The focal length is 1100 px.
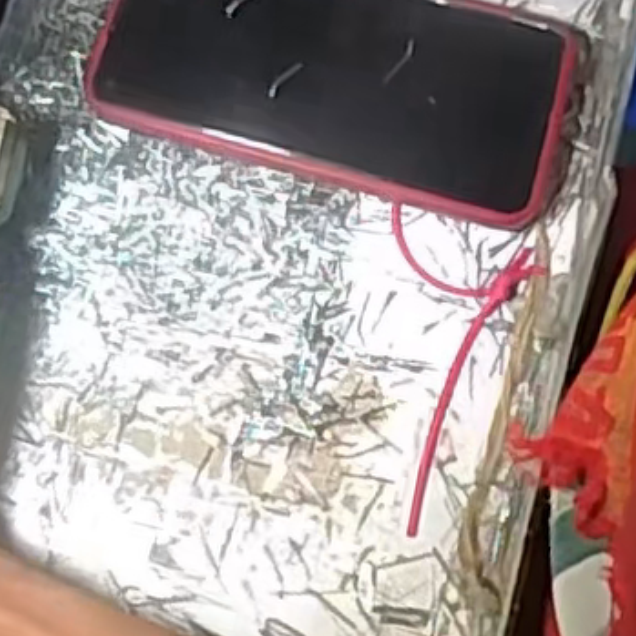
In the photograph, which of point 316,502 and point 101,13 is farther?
point 101,13

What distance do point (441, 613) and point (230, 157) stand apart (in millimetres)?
160

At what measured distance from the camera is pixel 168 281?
0.370 metres

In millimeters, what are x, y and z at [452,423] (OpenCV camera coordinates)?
(43, 33, 362)

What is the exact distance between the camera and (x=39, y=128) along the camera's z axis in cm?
37.0

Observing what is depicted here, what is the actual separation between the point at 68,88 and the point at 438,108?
0.129m

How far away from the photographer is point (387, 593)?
350 mm

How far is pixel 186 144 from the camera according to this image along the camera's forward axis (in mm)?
374

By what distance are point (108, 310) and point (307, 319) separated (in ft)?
0.219

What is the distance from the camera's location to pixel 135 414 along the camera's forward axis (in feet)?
1.187

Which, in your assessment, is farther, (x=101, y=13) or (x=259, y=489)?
(x=101, y=13)

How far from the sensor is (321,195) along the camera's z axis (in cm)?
37.8

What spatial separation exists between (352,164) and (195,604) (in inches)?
5.86

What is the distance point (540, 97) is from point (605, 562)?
0.154 metres

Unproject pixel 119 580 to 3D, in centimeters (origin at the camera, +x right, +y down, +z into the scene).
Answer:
(-6.2, 8.1, 35.0)

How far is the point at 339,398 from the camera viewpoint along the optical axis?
14.32 inches

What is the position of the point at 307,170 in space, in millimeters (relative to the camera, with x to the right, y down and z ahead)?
(-4, -50, 370)

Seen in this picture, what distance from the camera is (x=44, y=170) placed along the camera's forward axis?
37.2cm

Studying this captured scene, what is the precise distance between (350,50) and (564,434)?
150mm

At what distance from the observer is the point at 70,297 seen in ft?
1.210
